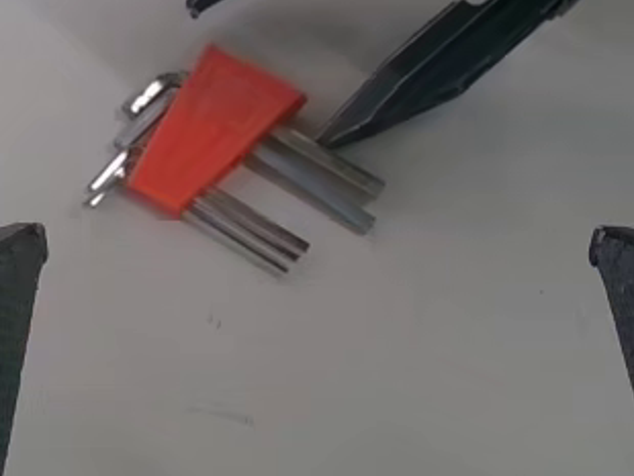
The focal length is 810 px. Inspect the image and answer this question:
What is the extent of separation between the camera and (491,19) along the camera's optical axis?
0.193 metres

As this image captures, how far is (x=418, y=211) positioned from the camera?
201 millimetres

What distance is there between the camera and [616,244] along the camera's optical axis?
0.099 meters

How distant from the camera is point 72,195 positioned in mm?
186

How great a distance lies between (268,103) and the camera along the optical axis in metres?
0.202

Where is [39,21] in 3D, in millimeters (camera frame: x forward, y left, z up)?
(212, 76, 59)

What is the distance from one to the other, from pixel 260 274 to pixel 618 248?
98mm

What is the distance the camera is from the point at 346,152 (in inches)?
8.17

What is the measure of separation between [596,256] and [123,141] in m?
0.125

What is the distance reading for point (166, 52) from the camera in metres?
0.215

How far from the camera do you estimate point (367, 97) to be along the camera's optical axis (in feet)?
0.651

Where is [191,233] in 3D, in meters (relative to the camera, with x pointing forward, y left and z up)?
(0.186, 0.029, 0.001)

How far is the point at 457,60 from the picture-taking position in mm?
194

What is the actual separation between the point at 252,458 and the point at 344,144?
8.5cm

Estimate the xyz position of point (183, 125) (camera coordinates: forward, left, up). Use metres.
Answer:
(0.194, 0.033, 0.027)
